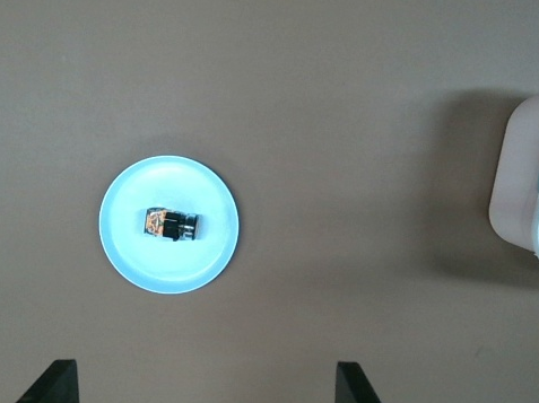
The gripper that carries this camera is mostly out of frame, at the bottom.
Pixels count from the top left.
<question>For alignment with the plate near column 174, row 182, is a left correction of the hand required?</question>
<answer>Yes</answer>
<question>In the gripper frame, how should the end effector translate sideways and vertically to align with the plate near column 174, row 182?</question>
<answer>Left 2.8 inches, up 3.0 inches</answer>
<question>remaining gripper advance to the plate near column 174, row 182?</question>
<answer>Roughly 17.1 inches</answer>
